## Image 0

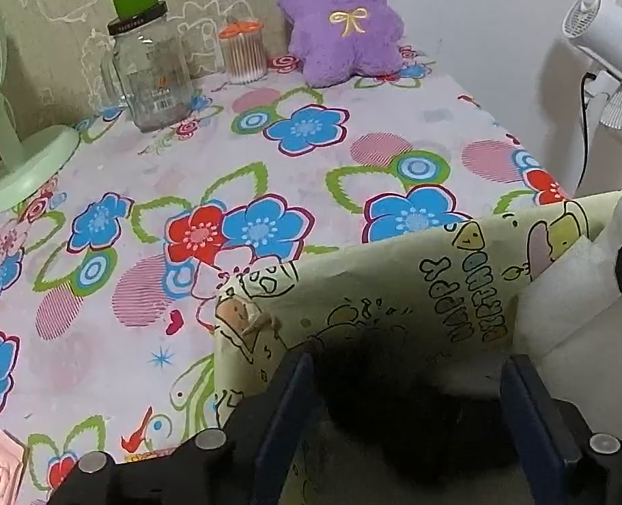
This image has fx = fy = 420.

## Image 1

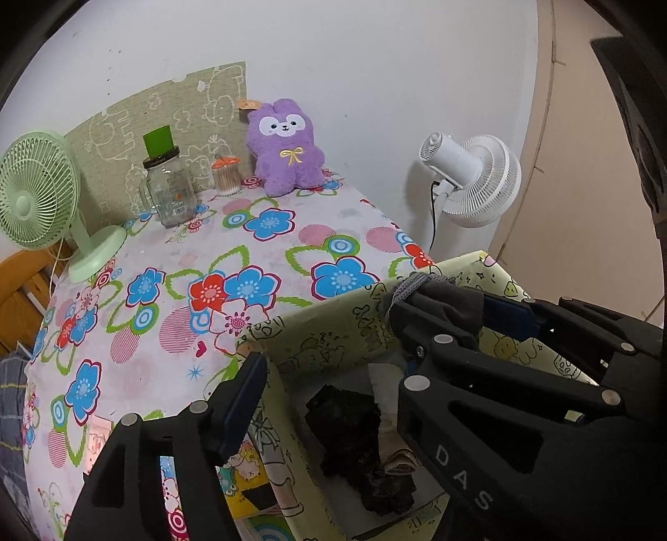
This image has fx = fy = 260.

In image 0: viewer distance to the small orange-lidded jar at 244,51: 48 centimetres.
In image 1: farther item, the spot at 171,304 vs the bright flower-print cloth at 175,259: The bright flower-print cloth at 175,259.
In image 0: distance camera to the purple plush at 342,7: 42 centimetres.
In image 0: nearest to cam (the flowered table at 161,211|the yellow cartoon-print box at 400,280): The yellow cartoon-print box.
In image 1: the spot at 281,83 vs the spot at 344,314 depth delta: 26 centimetres.
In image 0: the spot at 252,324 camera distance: 14 centimetres.
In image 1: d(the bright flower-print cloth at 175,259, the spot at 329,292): 25 centimetres.
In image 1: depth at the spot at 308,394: 19 centimetres.
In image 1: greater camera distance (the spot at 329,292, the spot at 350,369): The spot at 329,292.
